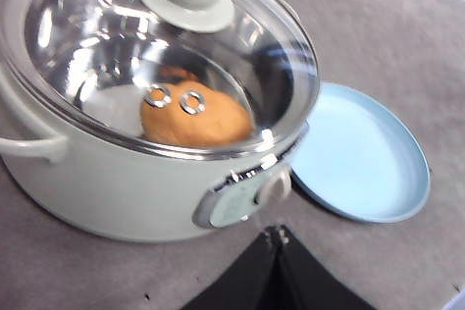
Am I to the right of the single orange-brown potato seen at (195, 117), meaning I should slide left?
yes
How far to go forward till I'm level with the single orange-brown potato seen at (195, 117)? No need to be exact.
0.22m ahead.
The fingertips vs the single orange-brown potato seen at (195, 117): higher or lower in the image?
In the image, the fingertips appear lower than the single orange-brown potato seen at (195, 117).
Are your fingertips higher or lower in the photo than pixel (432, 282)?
The fingertips are higher in the photo.
